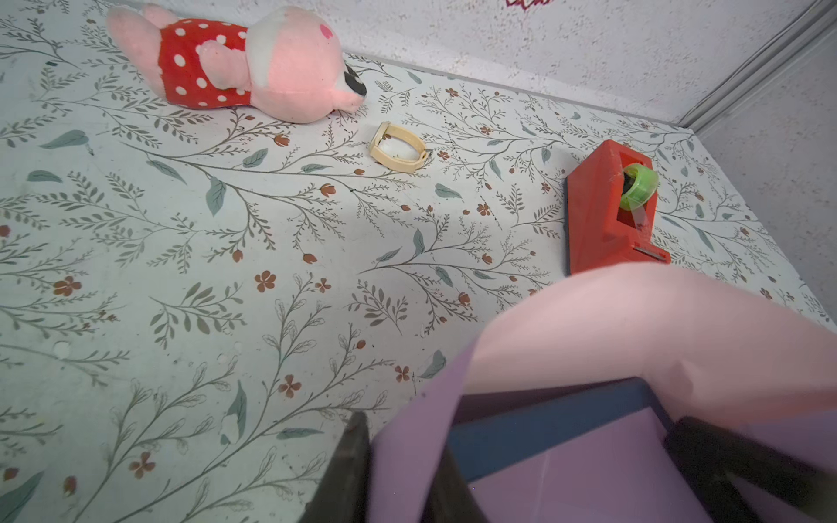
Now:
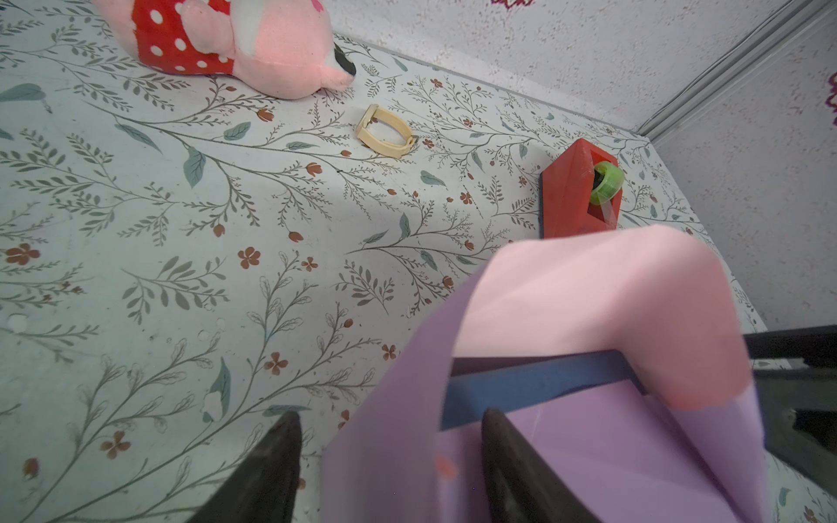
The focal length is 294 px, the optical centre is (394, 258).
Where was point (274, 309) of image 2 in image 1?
[289, 332]
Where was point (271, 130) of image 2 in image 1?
[287, 154]
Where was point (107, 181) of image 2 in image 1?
[139, 214]
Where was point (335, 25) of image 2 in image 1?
[349, 45]
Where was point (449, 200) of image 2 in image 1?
[465, 213]
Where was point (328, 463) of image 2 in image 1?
hidden
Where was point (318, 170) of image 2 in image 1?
[332, 191]
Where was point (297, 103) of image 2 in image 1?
[312, 126]
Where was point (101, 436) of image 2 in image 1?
[129, 456]
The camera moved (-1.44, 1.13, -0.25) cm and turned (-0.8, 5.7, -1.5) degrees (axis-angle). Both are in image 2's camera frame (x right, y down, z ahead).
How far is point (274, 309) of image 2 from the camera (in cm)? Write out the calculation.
In image 1: (289, 332)
Lens distortion: small
Corrected for the turn = (289, 332) rotated by (0.8, -5.7, 1.5) degrees = (253, 327)
Disparity in x = 253 - 274 = -21 px
Pixels from centre = 253 - 394 = -141 px
Depth = (focal length * move right - pixels from centre * move ahead) / disparity = (294 * (-1.44) - (-141) * (-0.25)) / (-21) = (-423.36 - 35.25) / (-21) = -458.61 / (-21) = 21.8 cm
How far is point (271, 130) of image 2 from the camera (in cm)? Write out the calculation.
In image 1: (287, 154)
Lens distortion: small
Corrected for the turn = (287, 154) rotated by (0.8, -5.7, 1.5) degrees = (255, 142)
Disparity in x = 255 - 271 = -16 px
Pixels from centre = 255 - 394 = -139 px
Depth = (focal length * move right - pixels from centre * move ahead) / disparity = (294 * (-1.44) - (-139) * (-0.25)) / (-16) = (-423.36 - 34.75) / (-16) = -458.11 / (-16) = 28.6 cm
